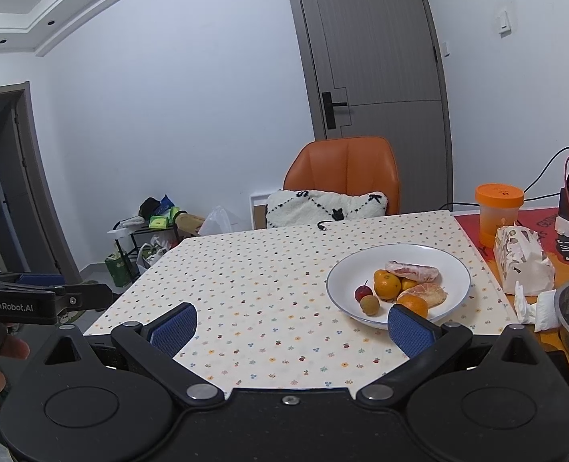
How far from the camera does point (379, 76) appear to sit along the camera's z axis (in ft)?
5.23

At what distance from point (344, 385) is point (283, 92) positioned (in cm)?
178.9

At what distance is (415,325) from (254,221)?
191.5cm

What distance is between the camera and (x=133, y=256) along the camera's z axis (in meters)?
2.19

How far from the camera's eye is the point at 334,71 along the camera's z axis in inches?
64.16

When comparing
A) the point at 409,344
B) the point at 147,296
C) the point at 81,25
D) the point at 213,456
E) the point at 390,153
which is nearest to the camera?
the point at 213,456

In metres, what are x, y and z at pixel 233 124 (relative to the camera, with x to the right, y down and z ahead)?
(-0.338, -0.699, 1.868)

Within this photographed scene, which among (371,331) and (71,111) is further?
(71,111)

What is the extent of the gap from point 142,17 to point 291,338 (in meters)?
2.40

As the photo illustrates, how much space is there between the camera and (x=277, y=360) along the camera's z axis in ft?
1.12

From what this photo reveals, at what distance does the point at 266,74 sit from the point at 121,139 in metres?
1.23

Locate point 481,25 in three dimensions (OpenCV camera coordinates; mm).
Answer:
(863, -914, 865)

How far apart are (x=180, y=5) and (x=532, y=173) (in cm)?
228.9

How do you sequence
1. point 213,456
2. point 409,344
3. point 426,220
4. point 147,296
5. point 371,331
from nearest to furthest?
point 213,456, point 409,344, point 371,331, point 147,296, point 426,220

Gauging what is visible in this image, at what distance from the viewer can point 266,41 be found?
1629mm

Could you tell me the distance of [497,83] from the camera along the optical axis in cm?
91.9

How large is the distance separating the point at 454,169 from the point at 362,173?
995 mm

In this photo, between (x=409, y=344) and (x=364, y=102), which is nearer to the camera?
(x=409, y=344)

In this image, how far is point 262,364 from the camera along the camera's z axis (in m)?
0.34

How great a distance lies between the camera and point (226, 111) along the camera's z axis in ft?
6.04

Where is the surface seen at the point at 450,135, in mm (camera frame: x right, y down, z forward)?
(1053, -611, 1634)

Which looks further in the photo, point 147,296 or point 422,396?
point 147,296

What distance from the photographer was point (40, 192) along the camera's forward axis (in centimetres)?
212.0
